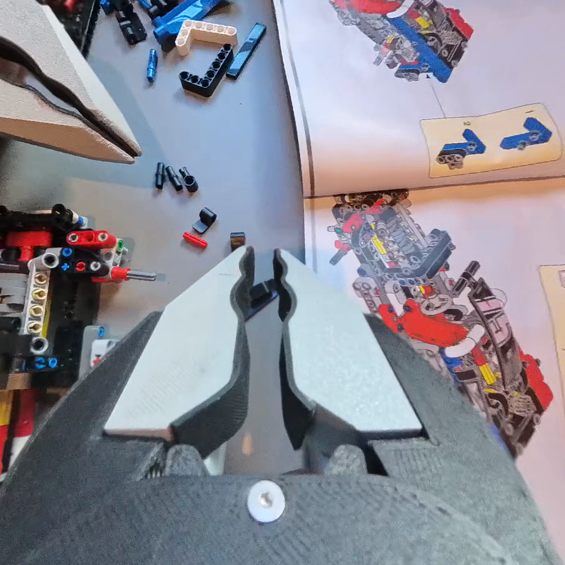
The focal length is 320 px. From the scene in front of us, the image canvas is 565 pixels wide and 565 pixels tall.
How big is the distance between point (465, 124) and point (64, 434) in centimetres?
22.2

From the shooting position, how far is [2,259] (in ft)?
0.52

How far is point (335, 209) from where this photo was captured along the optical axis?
0.19 metres

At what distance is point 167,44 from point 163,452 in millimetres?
270

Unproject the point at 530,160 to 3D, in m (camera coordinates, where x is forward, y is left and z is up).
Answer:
(0.177, -0.131, 0.064)

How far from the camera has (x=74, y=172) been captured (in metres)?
0.20

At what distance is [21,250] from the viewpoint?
0.16 metres

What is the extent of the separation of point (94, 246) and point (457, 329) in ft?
0.65

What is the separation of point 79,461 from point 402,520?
0.06 m

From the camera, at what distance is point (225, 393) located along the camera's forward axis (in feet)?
0.23

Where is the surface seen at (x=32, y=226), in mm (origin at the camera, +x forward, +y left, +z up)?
(162, 133, 30)

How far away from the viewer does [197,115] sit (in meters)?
0.21

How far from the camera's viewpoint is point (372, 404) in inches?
2.79

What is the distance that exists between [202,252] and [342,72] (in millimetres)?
135

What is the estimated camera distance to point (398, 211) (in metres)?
0.19

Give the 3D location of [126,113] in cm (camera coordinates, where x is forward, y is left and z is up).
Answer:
(21.2, 10.8, 11.6)

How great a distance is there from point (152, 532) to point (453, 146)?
0.669 feet

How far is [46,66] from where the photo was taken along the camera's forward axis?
5.01 inches
